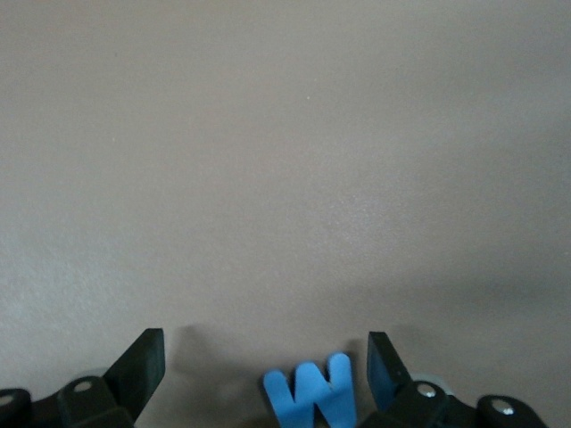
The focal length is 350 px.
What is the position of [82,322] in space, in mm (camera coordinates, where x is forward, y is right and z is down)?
(155, -93, 47)

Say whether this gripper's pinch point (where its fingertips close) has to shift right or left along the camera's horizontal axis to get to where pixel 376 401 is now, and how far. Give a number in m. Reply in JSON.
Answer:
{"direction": "right", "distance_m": 0.045}

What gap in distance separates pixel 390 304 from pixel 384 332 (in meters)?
0.013

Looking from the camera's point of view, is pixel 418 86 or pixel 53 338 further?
pixel 418 86

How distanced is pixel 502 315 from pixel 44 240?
0.221m

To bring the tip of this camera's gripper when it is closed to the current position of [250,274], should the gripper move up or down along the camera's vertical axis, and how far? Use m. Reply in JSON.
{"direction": "up", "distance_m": 0.036}

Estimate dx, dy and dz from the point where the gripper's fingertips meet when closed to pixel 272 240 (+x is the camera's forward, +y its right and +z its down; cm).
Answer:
(0.3, 0.3, -5.1)

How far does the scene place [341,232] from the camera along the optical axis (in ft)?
0.555

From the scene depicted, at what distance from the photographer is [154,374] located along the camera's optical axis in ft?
0.460

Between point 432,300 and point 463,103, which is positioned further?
point 463,103

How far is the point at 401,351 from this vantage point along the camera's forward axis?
6.19 inches

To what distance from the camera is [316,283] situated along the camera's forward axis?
0.535ft

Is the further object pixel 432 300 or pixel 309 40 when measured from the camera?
pixel 309 40

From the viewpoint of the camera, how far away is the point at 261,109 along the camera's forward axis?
0.183 meters

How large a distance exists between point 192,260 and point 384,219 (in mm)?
95

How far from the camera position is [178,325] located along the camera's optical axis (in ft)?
0.512

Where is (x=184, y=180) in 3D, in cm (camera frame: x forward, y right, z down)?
(17.2, -5.2, -1.9)

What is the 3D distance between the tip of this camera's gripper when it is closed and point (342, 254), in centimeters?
5.7

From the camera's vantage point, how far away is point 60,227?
16.4cm

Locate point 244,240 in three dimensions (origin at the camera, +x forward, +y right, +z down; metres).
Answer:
(0.166, -0.021, 0.011)

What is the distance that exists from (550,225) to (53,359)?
0.245 meters

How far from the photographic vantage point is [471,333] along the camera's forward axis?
160 mm

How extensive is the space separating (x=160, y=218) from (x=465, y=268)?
0.150 metres

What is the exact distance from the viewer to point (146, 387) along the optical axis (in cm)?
13.2

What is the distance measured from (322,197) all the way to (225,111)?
69mm
